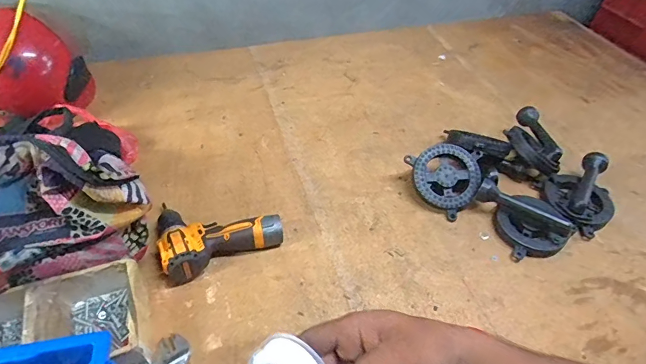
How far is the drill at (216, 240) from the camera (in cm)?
71.4
